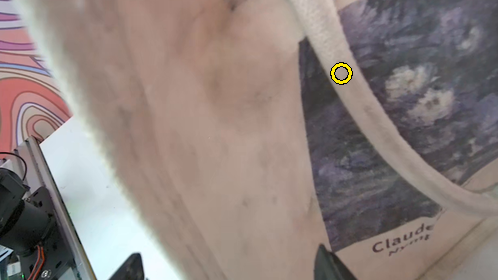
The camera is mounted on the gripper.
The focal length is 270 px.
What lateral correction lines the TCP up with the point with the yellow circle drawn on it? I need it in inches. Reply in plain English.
Probably 1.7 inches to the right.
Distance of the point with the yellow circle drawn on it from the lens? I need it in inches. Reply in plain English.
The depth is 4.5 inches.
